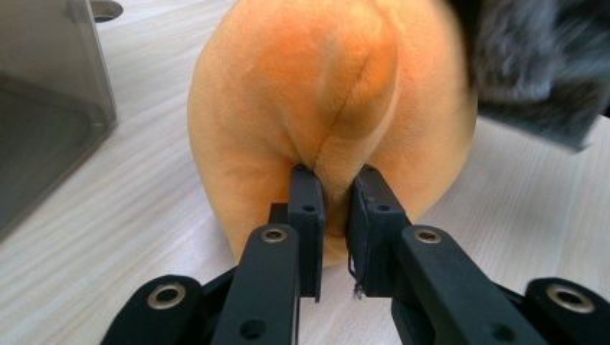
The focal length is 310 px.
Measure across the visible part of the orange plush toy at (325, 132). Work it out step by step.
Real span ≈ 11.9 cm
Edges: (189, 132), (472, 132)
Apparent span = 472 - 189 = 283 px
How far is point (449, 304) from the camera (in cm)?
5.1
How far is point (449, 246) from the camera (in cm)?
6.8
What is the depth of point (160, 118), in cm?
21.0
